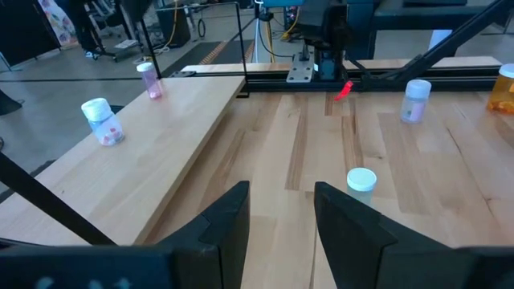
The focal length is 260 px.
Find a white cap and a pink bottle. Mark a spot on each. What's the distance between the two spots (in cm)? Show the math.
White cap: pixel (361, 177), depth ≈ 24.4 cm
Pink bottle: pixel (145, 68), depth ≈ 45.6 cm
Offset in the image plane ≈ 34.0 cm
Depth offset = 45.6 - 24.4 = 21.2 cm
Distance = sqrt(offset in the image plane^2 + depth offset^2) = sqrt(34.0^2 + 21.2^2) = 40.1 cm
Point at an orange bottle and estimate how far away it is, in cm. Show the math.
Position in the image: (500, 103)
Edges: (500, 68), (500, 111)
Span in pixels = 111 - 68 = 43 px
Actual span ≈ 6.6 cm
Depth = focal length * actual span / span in pixels = 260 * 6.6 / 43 = 39.9 cm
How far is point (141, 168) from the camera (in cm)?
32.0
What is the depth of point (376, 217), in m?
0.07
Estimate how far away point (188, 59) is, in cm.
328.1
